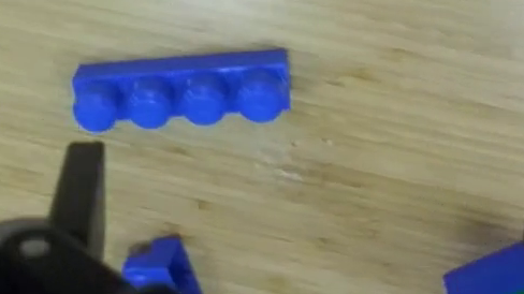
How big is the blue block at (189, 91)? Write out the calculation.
Real size ≈ 12.2 cm
Edges: (75, 100), (289, 84)
Size in the image = sqrt((289 - 75)^2 + (100 - 84)^2) = 215 px
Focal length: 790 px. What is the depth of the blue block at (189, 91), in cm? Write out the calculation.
Distance = focal length * real size / size in the image = 790 * 12.2 / 215 = 44.8 cm
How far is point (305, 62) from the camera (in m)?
0.460
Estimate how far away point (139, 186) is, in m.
0.520
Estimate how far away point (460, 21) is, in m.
0.435
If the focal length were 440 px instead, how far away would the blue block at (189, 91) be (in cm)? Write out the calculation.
Distance = focal length * real size / size in the image = 440 * 12.2 / 215 = 25.0 cm
